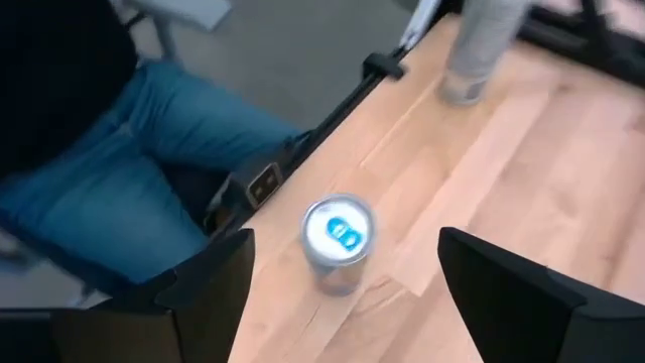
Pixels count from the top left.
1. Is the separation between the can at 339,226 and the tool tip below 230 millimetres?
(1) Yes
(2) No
1
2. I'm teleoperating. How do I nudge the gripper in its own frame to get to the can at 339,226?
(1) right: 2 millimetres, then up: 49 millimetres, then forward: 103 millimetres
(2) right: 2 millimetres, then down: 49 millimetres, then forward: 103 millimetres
2
